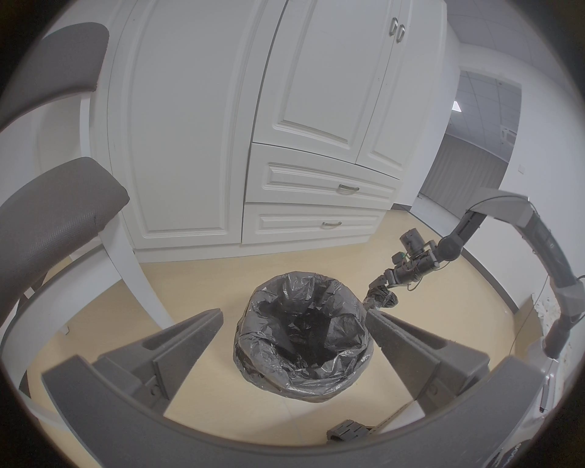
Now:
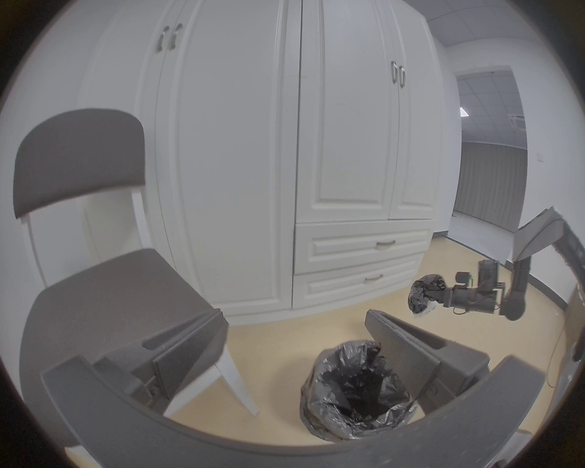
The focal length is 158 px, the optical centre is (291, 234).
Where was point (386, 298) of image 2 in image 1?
[342, 249]
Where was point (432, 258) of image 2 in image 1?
[392, 225]
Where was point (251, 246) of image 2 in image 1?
[199, 162]
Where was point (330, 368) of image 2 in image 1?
[269, 299]
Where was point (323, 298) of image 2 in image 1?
[276, 237]
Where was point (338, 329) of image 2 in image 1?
[289, 271]
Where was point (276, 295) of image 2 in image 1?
[225, 226]
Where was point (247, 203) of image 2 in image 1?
[199, 112]
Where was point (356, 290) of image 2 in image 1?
[312, 234]
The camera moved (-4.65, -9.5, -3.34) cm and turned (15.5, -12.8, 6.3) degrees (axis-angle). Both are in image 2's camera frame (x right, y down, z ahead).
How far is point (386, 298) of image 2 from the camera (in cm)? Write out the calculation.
Same point in image 1: (342, 249)
Lens distortion: too large to triangulate
Depth ≈ 76.3 cm
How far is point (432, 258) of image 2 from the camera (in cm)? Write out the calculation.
Same point in image 1: (392, 225)
Lens distortion: too large to triangulate
Depth ≈ 117.7 cm
